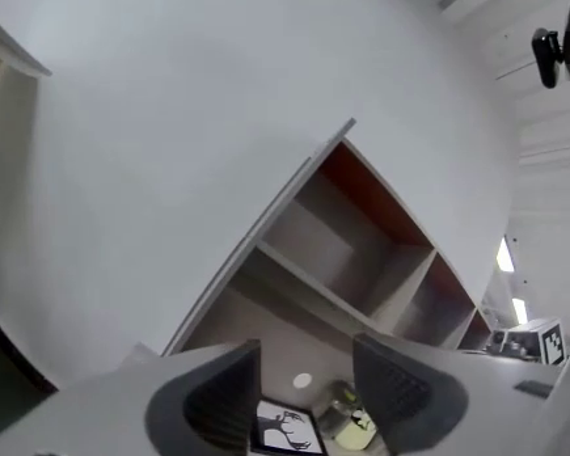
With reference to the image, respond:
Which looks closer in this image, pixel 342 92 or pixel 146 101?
pixel 146 101

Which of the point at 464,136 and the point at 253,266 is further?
the point at 464,136

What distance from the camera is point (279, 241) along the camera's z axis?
0.392 meters

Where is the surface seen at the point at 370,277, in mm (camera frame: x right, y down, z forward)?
(205, 117, 441)

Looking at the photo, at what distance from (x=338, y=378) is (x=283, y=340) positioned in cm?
20.6

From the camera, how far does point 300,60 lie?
432 millimetres

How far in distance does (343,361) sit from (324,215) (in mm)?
368

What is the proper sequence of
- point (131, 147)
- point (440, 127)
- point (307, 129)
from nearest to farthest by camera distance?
point (131, 147) → point (307, 129) → point (440, 127)

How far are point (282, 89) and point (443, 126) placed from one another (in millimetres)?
604

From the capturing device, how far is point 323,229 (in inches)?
16.36

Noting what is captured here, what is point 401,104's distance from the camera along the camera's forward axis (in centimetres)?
51.3

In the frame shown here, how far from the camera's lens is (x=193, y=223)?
365 mm

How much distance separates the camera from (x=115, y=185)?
0.326 m

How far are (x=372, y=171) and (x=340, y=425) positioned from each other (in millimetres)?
579

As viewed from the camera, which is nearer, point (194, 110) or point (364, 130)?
point (194, 110)

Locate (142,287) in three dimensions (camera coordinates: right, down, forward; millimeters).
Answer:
(-281, 112, 332)

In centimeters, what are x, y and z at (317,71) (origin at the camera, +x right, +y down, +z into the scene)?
(8.0, -41.1, 44.4)

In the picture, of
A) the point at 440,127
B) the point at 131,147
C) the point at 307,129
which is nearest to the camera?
the point at 131,147

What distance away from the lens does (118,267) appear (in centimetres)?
32.2

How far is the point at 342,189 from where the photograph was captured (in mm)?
409

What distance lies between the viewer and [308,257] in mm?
407

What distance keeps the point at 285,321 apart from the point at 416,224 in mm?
329

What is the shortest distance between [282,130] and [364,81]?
31.9 cm
